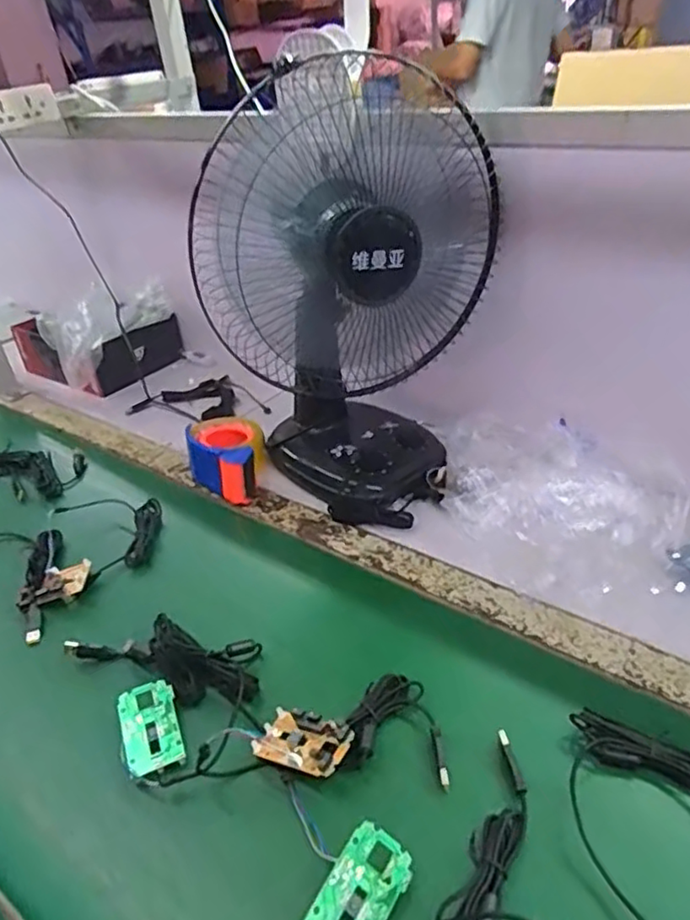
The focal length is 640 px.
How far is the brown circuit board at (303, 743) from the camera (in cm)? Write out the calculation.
Endpoints: (264, 727), (347, 754)
True size ≈ 6.9 cm
Size in the image = sqrt((347 - 264)^2 + (754 - 727)^2) = 87 px
Distance from the camera = focal length * true size / size in the image = 640 * 6.9 / 87 = 50.8 cm
